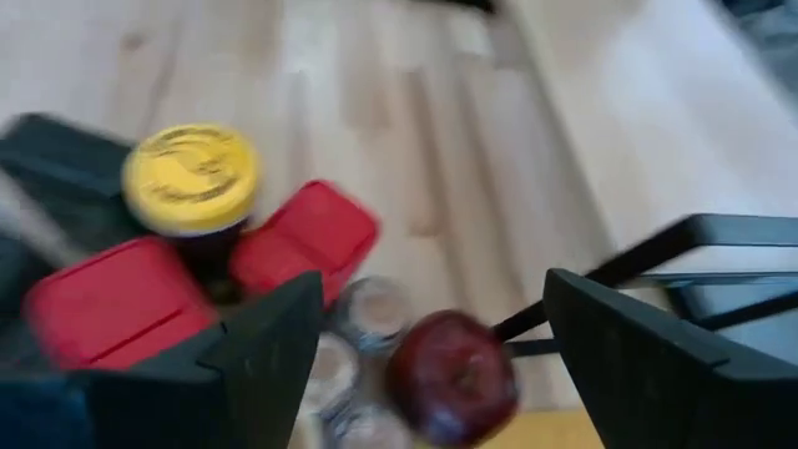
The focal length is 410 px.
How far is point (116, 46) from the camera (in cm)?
30.8
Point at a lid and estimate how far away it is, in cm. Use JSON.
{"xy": [190, 173], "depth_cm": 15.9}
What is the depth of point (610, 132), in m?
0.191
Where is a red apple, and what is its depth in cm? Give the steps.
Position in the image: (450, 374)
Edges: (405, 418), (501, 342)
Span in the image = sqrt((501 - 405)^2 + (418 - 342)^2) = 122 px
True span ≈ 6.0 cm
Distance from the camera = focal length * true span / span in the image = 410 * 6.0 / 122 = 20.2 cm
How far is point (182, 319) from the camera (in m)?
0.158
